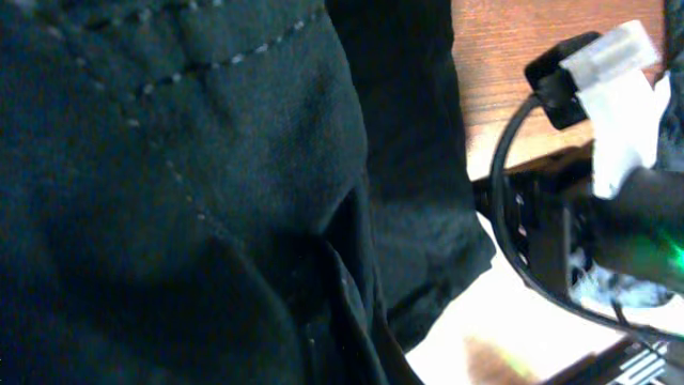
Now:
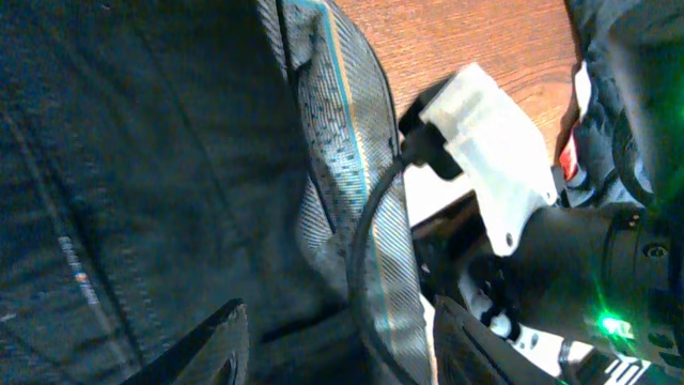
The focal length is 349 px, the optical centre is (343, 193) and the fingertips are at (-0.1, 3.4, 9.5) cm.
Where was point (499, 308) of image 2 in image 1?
[582, 242]
